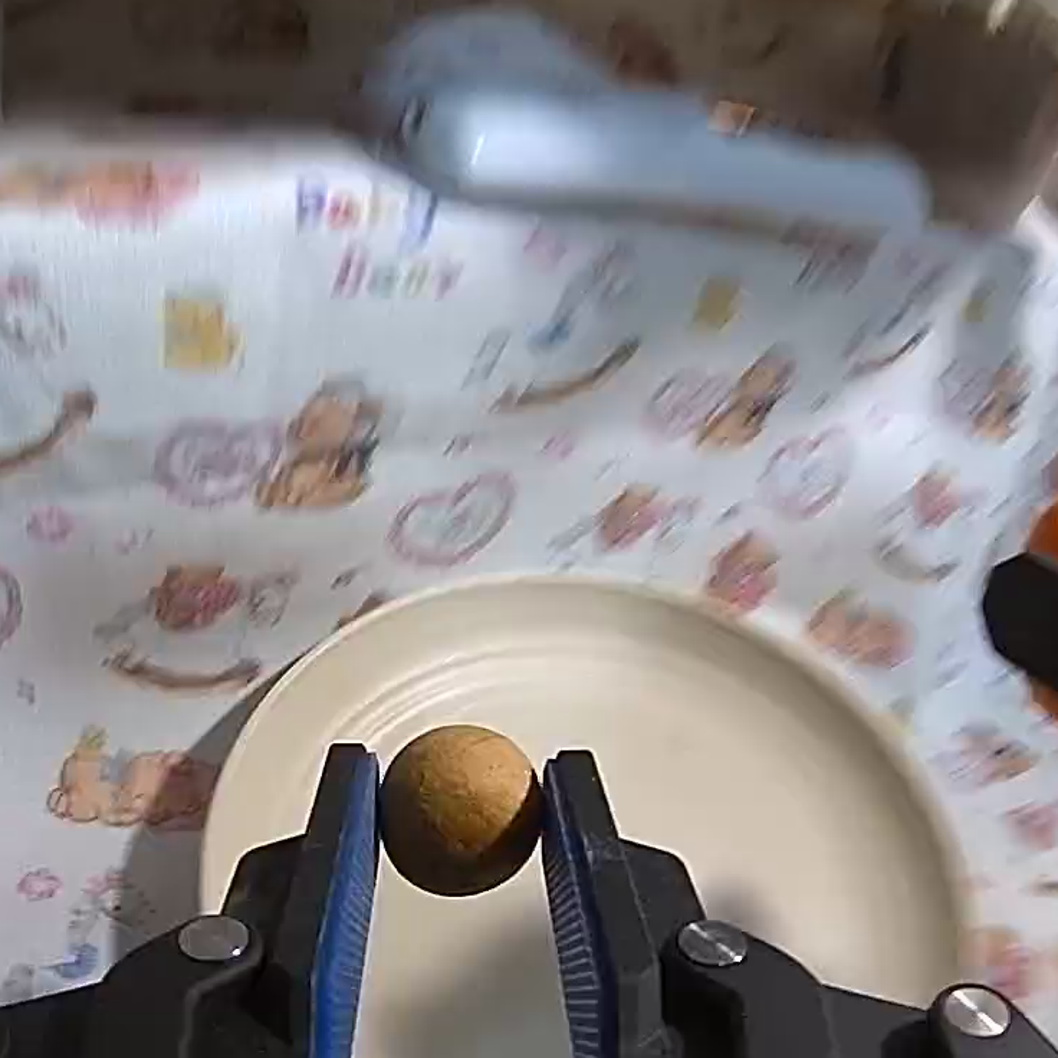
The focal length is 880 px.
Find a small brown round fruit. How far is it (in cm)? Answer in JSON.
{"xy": [457, 789], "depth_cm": 11.3}
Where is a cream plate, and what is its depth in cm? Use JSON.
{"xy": [738, 756], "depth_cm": 25.0}
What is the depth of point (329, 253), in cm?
17.2
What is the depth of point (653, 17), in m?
0.283
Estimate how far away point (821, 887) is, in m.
0.219
